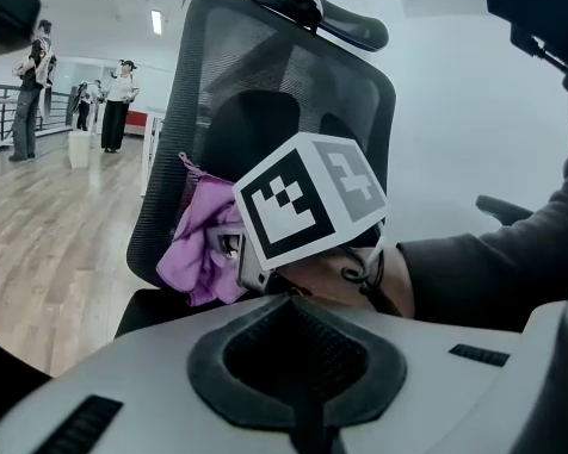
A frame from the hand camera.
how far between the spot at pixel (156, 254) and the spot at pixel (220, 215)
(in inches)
~5.1 in
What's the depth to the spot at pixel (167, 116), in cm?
17.4 cm or so.
